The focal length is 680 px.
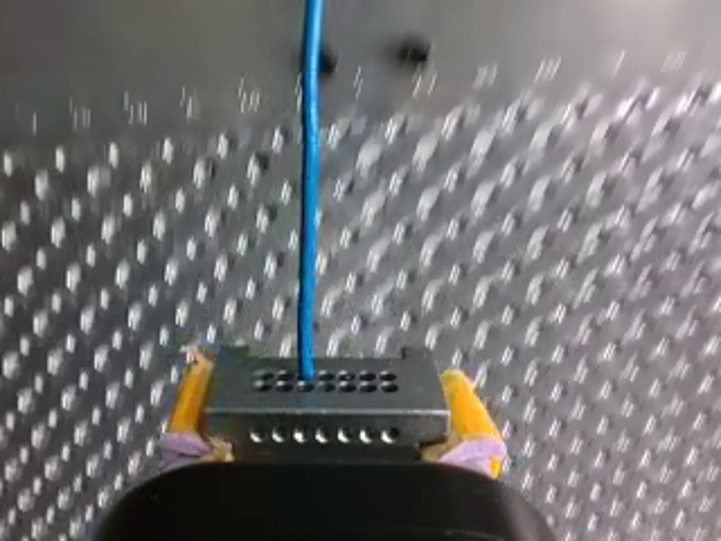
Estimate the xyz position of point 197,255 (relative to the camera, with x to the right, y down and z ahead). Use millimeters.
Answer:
(-63, -6, 258)

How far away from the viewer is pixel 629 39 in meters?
0.225

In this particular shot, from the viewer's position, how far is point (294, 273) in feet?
0.858

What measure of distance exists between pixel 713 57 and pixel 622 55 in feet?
0.094

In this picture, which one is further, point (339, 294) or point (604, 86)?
point (339, 294)

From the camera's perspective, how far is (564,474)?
30.9 cm

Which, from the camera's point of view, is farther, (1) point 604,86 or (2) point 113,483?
(2) point 113,483

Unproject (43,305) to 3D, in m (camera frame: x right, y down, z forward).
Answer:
(-0.128, 0.014, 0.268)

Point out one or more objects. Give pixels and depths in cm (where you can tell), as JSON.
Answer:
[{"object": "perforated metal table", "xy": [627, 280], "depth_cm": 26.4}, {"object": "blue cable", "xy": [309, 204]}, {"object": "connector", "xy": [327, 395]}]

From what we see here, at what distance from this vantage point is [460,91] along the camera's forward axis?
0.231 meters

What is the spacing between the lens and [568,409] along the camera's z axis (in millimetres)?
292

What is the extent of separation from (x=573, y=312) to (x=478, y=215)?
5.7 centimetres

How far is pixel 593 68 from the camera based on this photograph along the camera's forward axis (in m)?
0.229

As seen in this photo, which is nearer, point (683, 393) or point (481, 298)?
point (481, 298)

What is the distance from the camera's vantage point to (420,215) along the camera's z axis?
0.251m

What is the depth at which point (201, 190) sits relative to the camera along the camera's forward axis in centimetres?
24.6

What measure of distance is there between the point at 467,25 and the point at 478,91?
21 millimetres

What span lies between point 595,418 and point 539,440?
25 mm
